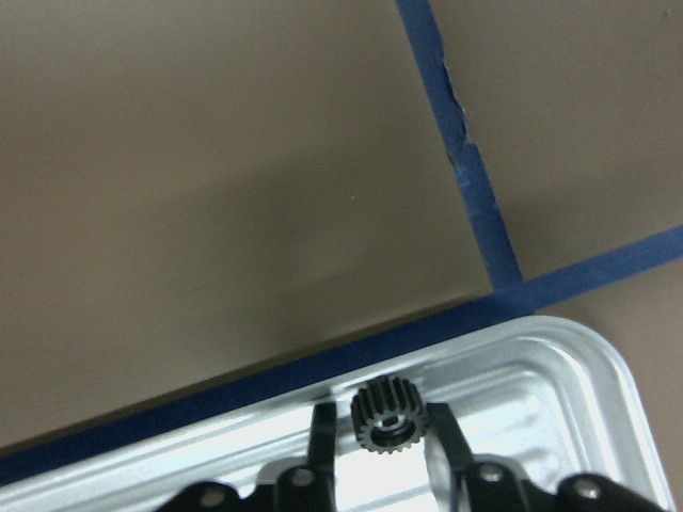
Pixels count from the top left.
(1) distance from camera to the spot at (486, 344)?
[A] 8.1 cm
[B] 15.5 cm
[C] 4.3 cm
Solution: [B]
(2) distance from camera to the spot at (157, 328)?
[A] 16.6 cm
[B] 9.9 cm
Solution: [A]
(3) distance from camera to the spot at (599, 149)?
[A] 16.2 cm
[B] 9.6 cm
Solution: [A]
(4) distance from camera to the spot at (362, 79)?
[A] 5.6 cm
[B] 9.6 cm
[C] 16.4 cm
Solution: [C]
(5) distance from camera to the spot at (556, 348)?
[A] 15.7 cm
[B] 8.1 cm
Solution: [A]
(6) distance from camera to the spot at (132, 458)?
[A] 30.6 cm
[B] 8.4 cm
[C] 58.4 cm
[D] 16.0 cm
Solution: [D]
